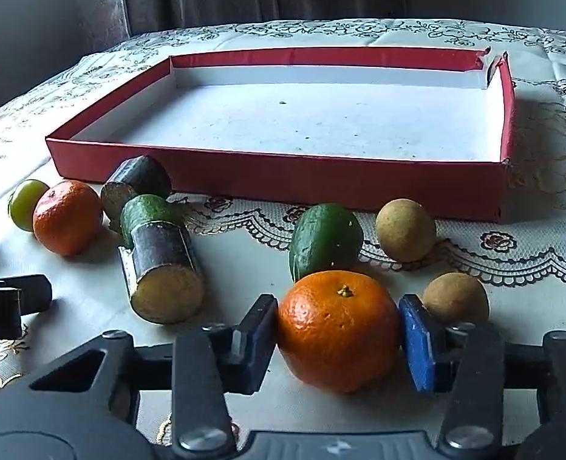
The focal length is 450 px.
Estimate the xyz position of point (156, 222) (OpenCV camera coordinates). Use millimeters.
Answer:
(-59, -3, 207)

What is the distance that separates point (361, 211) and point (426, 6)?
1.21 m

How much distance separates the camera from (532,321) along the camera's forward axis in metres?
0.17

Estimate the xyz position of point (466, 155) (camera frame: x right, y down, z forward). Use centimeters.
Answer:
(11.7, -4.7, 27.2)

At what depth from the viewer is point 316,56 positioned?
0.39 m

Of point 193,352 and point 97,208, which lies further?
point 97,208

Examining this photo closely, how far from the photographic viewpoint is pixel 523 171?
250 millimetres

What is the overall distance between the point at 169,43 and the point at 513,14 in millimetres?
904

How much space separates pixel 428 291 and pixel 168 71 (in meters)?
0.38

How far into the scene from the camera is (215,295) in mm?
209

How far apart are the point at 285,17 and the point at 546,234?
0.95m

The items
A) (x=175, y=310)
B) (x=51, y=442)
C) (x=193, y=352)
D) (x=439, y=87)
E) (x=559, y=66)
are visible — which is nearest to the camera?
(x=51, y=442)

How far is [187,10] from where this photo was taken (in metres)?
0.81

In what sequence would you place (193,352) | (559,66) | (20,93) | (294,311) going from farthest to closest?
(20,93)
(559,66)
(294,311)
(193,352)

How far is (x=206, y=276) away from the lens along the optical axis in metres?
0.22

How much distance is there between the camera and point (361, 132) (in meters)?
0.32

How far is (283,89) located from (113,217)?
0.21 m

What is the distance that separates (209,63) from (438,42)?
26.9 cm

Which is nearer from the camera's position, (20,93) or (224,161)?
(224,161)

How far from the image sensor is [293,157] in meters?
0.23

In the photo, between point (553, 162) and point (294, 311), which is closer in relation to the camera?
point (294, 311)

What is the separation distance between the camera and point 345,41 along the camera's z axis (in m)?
0.52

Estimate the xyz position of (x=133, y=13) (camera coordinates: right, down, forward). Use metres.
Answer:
(-0.302, -0.412, 0.781)
